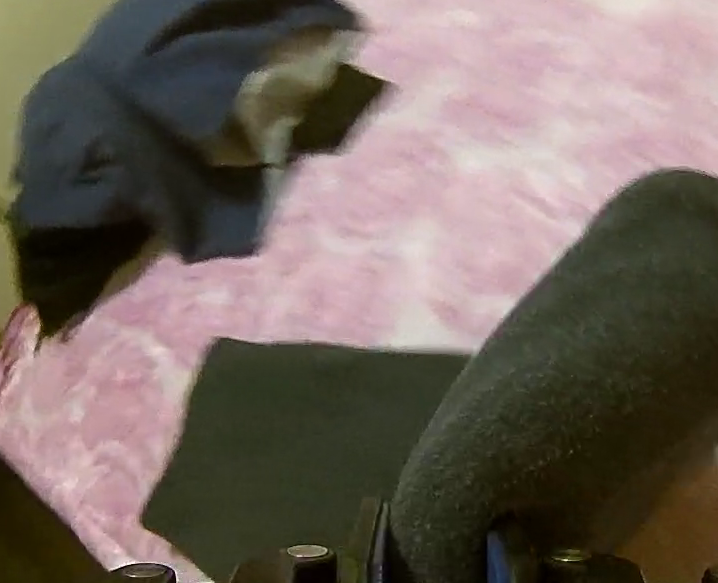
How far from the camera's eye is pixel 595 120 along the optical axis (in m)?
0.542

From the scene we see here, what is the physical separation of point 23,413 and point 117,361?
0.622ft

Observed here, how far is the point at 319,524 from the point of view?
1.662 ft

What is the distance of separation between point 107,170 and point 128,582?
713 millimetres

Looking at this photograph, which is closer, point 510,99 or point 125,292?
point 510,99

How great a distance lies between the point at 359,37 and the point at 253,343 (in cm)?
37.4

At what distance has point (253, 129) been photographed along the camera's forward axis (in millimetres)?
721

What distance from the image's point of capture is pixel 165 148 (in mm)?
722

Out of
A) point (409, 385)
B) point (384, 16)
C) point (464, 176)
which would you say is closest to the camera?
point (409, 385)

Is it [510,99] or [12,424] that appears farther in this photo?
[12,424]

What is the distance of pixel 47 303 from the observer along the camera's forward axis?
0.834 metres

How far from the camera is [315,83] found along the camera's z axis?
746 mm

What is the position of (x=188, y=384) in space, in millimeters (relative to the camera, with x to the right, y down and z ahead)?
(-156, 83, 675)

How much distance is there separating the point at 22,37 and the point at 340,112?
132.6cm

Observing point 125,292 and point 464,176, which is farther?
point 125,292

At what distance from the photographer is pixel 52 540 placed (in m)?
1.794

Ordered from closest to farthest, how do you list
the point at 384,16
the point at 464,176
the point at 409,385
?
the point at 409,385
the point at 464,176
the point at 384,16

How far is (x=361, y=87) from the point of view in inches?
28.55

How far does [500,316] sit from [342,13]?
42.4 centimetres

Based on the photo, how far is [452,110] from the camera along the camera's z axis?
0.644 m

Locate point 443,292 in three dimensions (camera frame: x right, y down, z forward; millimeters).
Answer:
(61, 1, 551)

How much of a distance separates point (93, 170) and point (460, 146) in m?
0.384

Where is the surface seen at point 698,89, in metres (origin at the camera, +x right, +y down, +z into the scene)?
(0.243, -0.151, 0.498)
